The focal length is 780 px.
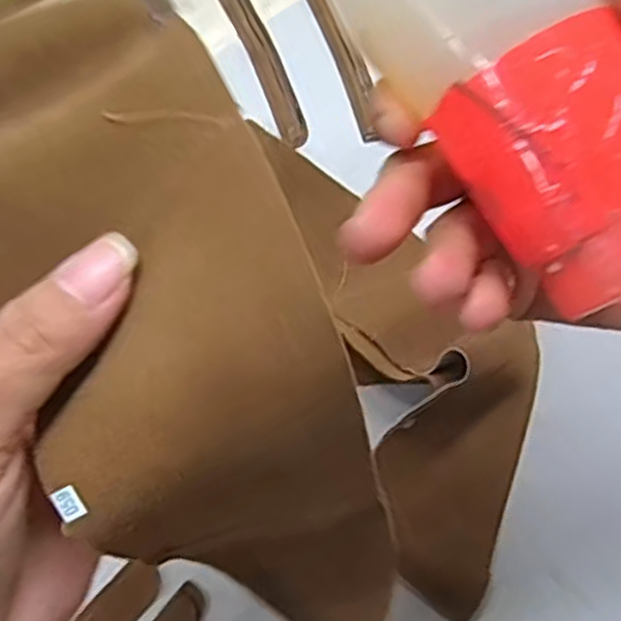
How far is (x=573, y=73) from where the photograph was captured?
0.588 feet

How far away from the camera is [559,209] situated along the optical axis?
185 millimetres

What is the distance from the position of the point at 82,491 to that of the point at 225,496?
35mm

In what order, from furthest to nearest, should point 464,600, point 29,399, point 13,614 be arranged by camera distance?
point 464,600
point 13,614
point 29,399

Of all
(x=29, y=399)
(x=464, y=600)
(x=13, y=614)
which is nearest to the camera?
(x=29, y=399)

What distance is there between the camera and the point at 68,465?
0.561ft

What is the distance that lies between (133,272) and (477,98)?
0.092 m

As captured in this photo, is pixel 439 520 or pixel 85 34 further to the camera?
pixel 439 520

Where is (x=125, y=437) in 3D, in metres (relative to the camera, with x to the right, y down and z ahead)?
(-0.040, 0.027, 0.169)

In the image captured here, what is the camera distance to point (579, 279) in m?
0.192

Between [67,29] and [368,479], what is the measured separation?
0.144 meters

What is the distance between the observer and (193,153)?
0.595 ft

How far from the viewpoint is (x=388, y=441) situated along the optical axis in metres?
0.400

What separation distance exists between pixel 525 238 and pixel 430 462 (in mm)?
228

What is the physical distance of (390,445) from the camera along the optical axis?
0.400 m

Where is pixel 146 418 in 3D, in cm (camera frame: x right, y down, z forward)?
(-3.6, 2.3, 16.9)

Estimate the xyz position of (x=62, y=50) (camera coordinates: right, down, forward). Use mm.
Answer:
(-66, -69, 200)

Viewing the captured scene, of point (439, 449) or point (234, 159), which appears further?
point (439, 449)

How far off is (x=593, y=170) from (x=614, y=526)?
29.5cm

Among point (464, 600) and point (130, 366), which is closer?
point (130, 366)

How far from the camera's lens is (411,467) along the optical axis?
40.0 cm

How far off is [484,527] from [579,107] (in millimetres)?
274

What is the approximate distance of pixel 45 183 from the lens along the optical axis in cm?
18.0
